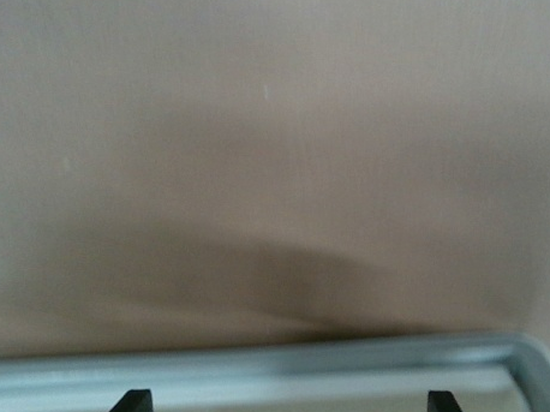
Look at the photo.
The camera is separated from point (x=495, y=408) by 7.4 inches.
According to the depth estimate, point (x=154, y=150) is 7.1 inches from the camera.
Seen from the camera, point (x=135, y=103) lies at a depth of 6.8 inches.
